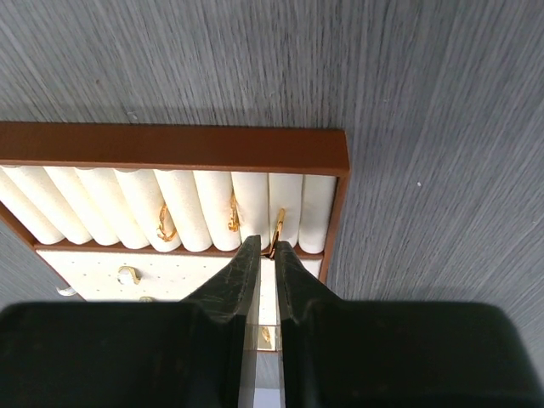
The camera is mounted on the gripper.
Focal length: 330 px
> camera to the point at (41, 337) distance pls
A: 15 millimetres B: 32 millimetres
B: 32 millimetres
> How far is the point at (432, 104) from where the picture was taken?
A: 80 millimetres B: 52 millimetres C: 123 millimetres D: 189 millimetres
C: 123 millimetres
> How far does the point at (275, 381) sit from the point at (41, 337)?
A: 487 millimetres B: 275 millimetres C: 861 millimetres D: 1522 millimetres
A: 487 millimetres
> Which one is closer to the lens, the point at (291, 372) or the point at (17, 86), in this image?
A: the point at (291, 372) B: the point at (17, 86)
A: the point at (291, 372)
